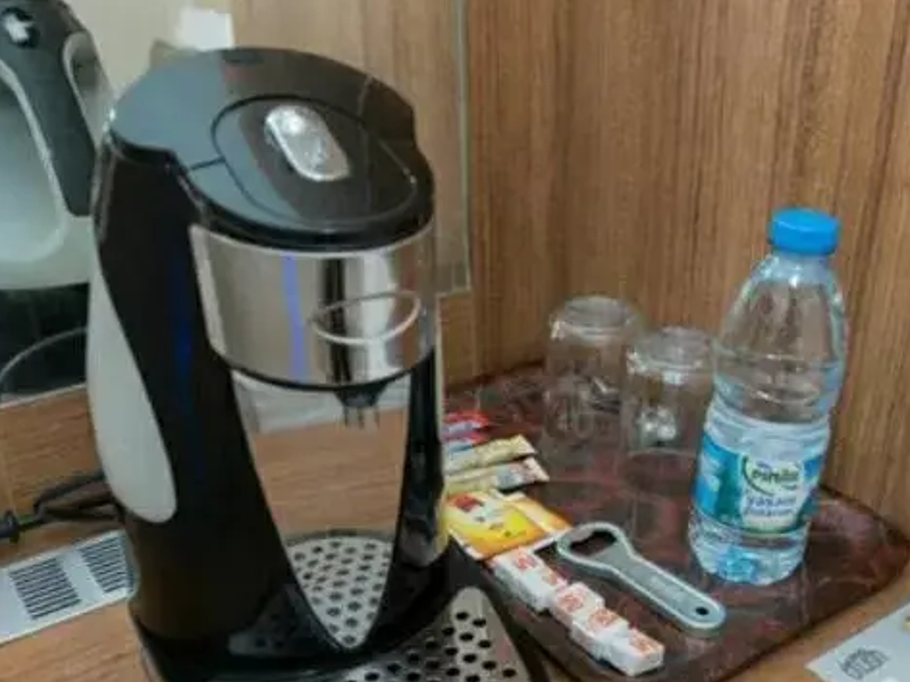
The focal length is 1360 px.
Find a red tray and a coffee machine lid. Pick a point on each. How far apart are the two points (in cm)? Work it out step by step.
Red tray: at (660, 538), depth ≈ 73.5 cm
Coffee machine lid: at (284, 149), depth ≈ 50.5 cm
Offset in the image plane ≈ 23.1 cm
Depth offset = 73.5 − 50.5 = 23.0 cm
Total distance = √(offset in the image plane² + depth offset²) = √(23.1² + 23.0²) = 32.6 cm
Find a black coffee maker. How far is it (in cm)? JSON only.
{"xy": [301, 476], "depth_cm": 59.1}
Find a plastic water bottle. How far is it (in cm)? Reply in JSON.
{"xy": [770, 405], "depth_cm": 71.9}
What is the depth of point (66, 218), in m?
0.728
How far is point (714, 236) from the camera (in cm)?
79.7
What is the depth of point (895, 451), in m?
0.724
